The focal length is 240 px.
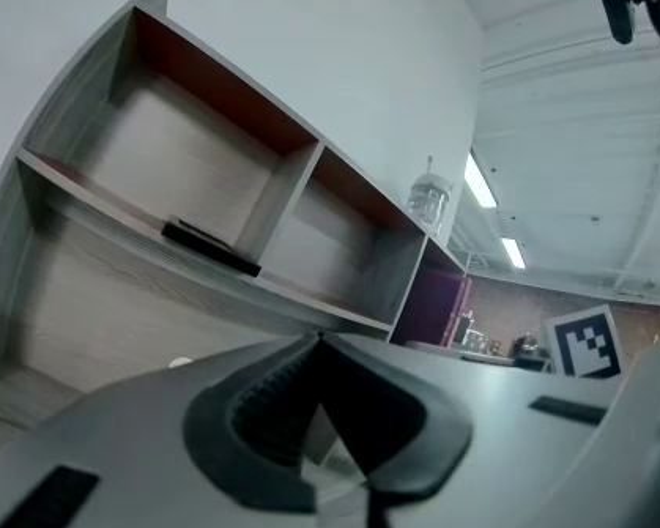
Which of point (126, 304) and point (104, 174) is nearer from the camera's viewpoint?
point (104, 174)

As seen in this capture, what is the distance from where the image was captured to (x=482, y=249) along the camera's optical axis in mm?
4175

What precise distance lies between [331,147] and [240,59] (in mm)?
257

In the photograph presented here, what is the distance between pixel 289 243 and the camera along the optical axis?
0.446 m

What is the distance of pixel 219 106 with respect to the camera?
291 millimetres

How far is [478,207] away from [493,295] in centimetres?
227.8

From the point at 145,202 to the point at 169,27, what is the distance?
0.243m

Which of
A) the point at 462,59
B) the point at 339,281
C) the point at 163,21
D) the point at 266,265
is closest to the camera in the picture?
the point at 163,21

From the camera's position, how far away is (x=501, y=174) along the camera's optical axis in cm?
224.5

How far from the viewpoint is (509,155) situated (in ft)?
6.327

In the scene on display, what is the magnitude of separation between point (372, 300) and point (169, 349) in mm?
406

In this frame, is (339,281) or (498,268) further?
(498,268)

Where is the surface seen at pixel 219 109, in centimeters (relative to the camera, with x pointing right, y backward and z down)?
(-17.6, -30.1, -24.1)

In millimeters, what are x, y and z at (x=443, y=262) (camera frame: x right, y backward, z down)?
(306, -619, 3)

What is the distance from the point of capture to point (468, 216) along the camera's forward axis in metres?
3.426

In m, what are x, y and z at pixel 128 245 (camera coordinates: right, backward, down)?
(-0.296, -0.284, -0.016)

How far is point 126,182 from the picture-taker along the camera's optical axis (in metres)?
0.264

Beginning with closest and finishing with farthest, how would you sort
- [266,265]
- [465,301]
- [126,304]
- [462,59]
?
[126,304]
[266,265]
[465,301]
[462,59]

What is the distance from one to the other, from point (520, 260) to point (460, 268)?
3982mm

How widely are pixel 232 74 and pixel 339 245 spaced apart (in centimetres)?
38.1

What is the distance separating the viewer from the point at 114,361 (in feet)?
0.991

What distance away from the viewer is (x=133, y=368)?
0.323m

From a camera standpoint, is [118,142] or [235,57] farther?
[235,57]
